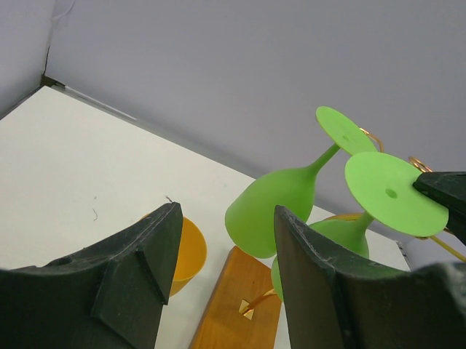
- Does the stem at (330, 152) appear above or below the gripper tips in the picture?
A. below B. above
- B.
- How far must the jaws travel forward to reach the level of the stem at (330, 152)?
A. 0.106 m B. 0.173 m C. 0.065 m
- A.
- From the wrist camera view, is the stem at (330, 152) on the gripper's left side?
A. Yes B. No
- B.
